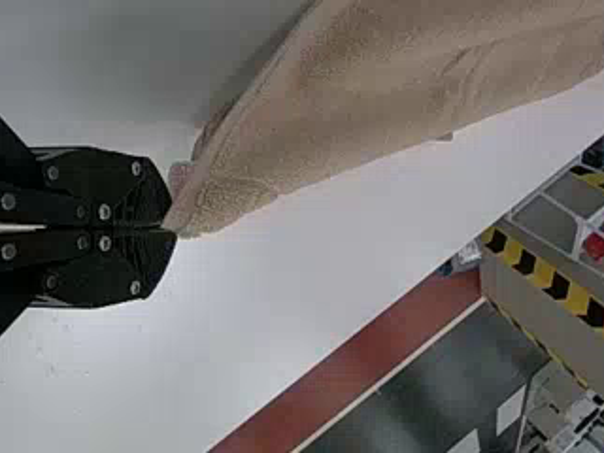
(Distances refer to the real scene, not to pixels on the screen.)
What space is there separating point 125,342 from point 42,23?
0.754 feet

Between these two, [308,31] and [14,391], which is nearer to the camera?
[308,31]

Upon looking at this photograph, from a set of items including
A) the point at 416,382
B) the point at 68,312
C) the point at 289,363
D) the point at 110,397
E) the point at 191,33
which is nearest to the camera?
the point at 191,33

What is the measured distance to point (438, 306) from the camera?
8.633 feet

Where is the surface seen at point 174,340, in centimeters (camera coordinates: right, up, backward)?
(-10.8, -9.7, -35.1)

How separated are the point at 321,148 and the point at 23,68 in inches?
6.86

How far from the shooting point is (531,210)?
2217mm

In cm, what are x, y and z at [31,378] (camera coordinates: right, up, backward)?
(-19.5, -10.9, -29.9)

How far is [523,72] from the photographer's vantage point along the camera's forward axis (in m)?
0.365

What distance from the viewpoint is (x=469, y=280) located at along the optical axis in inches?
104.19

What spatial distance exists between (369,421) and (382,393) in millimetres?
362

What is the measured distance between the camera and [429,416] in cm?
404.6

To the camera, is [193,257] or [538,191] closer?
[193,257]

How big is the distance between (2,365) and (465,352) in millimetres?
3715

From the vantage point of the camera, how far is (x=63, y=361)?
0.304 metres

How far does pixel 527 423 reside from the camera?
8.158 m

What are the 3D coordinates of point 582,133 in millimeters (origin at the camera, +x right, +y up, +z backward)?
(360, 120, -511)

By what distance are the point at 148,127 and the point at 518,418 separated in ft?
28.656

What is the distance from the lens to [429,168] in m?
0.394

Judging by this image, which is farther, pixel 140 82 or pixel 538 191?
pixel 538 191

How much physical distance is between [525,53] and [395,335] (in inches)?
93.13

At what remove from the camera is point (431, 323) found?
8.925 feet

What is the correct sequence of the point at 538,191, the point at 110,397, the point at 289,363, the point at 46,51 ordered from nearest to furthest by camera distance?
1. the point at 46,51
2. the point at 110,397
3. the point at 289,363
4. the point at 538,191
